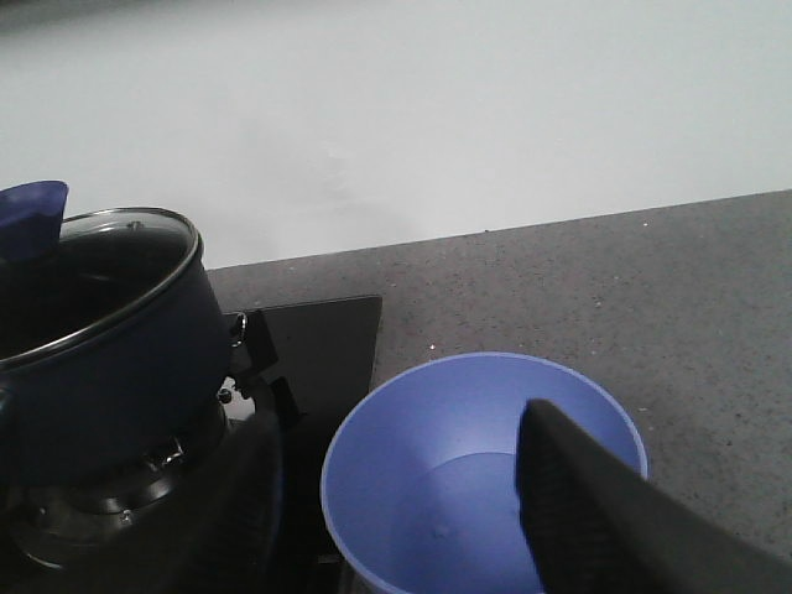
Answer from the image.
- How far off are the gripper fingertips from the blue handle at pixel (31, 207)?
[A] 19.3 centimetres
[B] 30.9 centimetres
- B
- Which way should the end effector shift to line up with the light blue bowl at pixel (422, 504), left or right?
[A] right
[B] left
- A
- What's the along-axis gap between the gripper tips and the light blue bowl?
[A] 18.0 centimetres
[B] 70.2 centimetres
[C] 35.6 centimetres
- A
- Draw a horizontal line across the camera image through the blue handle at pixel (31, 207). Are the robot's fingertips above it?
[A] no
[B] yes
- A
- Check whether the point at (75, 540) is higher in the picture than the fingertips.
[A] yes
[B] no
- B
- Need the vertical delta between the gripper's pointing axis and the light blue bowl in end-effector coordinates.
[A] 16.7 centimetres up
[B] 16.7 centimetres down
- B
